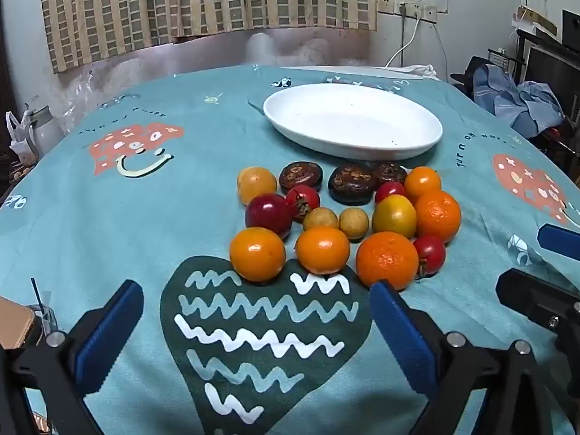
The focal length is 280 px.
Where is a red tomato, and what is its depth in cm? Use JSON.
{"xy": [301, 197], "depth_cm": 22.4}
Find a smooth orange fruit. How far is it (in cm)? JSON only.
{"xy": [256, 248], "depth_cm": 17.9}
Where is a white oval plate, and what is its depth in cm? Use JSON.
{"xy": [344, 120], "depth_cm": 39.3}
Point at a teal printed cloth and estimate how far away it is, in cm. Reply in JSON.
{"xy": [236, 386], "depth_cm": 13.2}
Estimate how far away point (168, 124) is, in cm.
40.3
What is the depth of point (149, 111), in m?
0.458
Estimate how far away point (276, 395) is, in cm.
12.6
